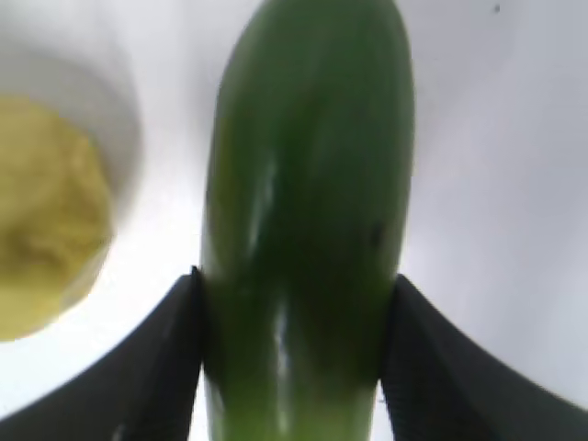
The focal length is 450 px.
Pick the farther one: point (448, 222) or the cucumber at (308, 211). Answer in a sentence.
Given point (448, 222) and the cucumber at (308, 211), the farther one from the lens is point (448, 222).
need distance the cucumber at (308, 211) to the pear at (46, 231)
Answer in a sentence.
The 3D distance between the cucumber at (308, 211) and the pear at (46, 231) comes to 6 centimeters.
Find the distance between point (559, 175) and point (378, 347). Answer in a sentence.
The 3D distance between point (559, 175) and point (378, 347) comes to 8 centimeters.
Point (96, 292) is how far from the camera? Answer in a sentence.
Measured from the camera, point (96, 292) is 17 centimeters away.
